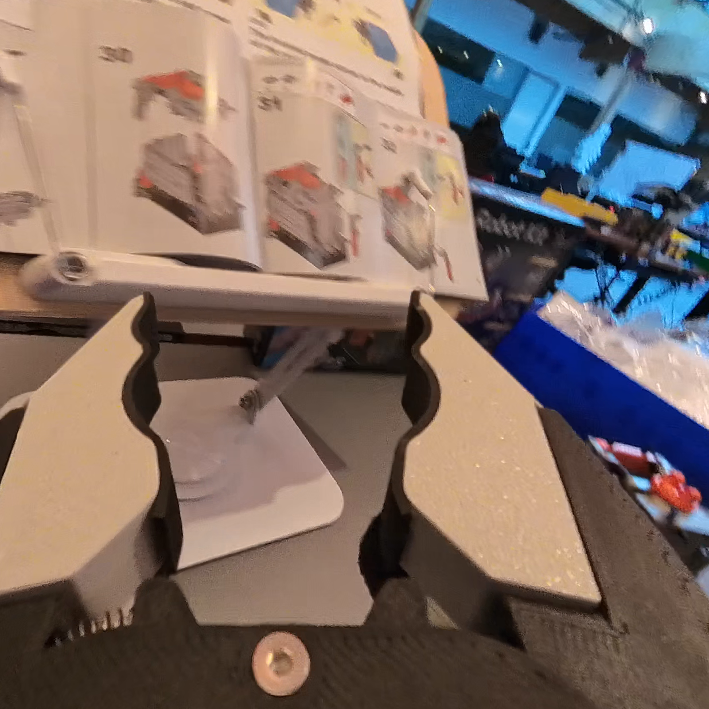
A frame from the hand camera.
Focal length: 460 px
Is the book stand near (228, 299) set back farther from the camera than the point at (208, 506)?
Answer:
no
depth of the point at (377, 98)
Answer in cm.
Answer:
approx. 30.7 cm
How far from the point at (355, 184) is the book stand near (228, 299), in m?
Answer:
approx. 0.114 m
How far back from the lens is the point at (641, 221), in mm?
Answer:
approx. 3030 mm
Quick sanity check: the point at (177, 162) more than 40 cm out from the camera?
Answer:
no
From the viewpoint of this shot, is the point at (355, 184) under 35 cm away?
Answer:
yes
